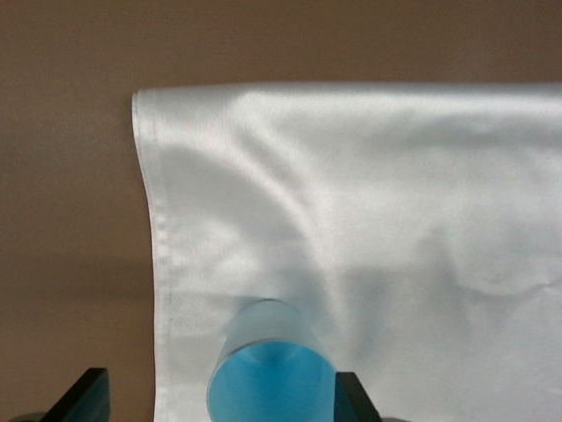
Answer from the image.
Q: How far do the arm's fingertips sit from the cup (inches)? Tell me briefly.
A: Measured at the fingertips, my distance to the cup is 4 inches.
